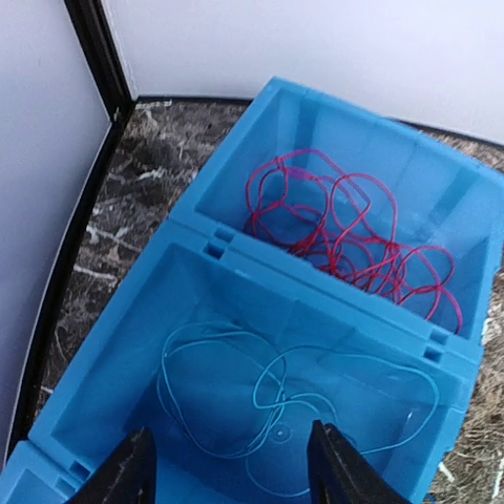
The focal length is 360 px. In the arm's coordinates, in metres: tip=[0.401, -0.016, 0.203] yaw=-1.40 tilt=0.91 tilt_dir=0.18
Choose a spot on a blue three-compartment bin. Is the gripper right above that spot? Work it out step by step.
Blue three-compartment bin: pixel (397, 375)
Where the gripper would land: (235, 435)
Offset right in the image ≈ 0.106 m
Offset up in the image ≈ 0.029 m
Image right, in the arm's axes = (cos(yaw), sin(yaw)) = (cos(-1.40), sin(-1.40)) = (0.170, -0.985)
Image up, in the arm's axes = (-sin(yaw), cos(yaw)) = (0.985, 0.170)
Move = offset right × image right + offset up × image up = 0.106 × (0.170, -0.985) + 0.029 × (0.985, 0.170) = (0.047, -0.099) m
New position = tip + move = (0.401, -0.016) + (0.047, -0.099) = (0.448, -0.115) m
Length of the move = √(0.047² + (-0.099)²) = 0.110 m
Lined up (within 0.02 m)? 0.110 ≥ 0.02, so no
